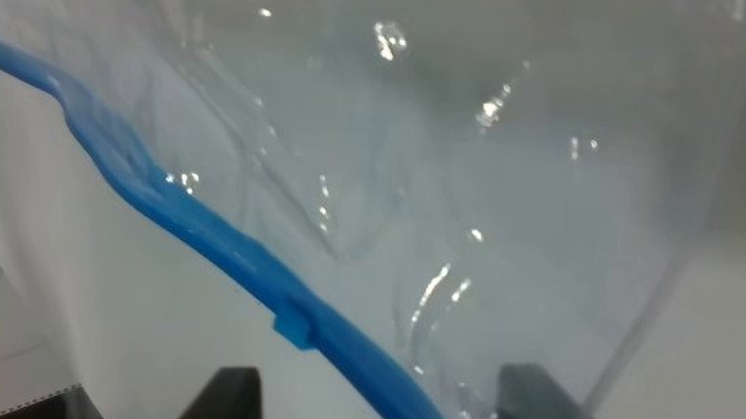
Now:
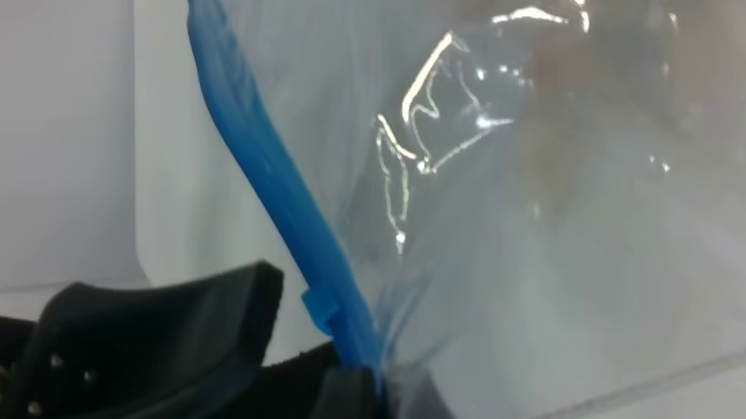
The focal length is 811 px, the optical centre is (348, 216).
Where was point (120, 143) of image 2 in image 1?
out of view
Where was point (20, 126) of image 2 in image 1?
out of view
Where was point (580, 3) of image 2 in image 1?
out of view
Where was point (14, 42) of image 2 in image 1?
out of view
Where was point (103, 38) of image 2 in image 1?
out of view
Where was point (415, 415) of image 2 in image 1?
on the gripper
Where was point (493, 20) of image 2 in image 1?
out of view
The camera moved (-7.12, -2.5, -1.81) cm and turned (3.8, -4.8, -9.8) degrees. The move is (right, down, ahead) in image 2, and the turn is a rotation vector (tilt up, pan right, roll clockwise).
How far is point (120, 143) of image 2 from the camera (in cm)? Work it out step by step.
In image 1: out of view, so can't triangulate
Estimated depth ≈ 84.8 cm
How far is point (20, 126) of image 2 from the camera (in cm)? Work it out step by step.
In image 1: out of view, so can't triangulate
Estimated depth ≈ 80.1 cm
